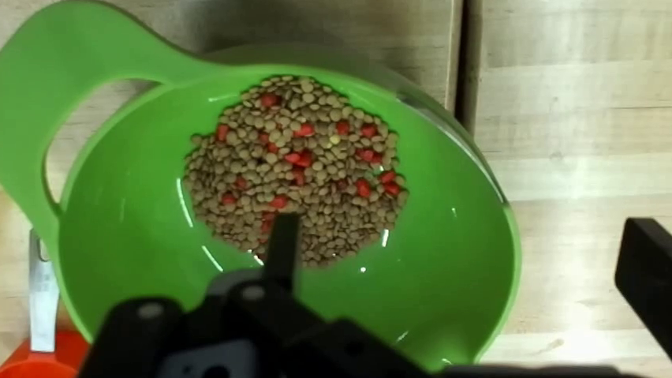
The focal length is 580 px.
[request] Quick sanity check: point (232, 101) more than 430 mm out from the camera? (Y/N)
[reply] N
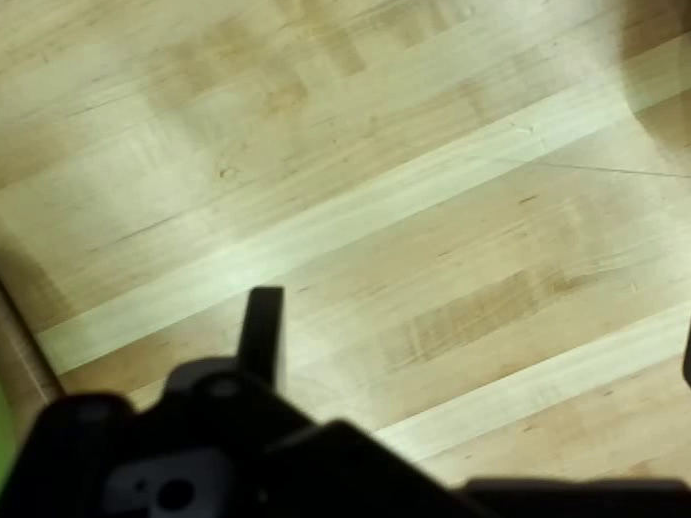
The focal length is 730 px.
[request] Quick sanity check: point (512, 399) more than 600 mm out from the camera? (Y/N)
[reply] N
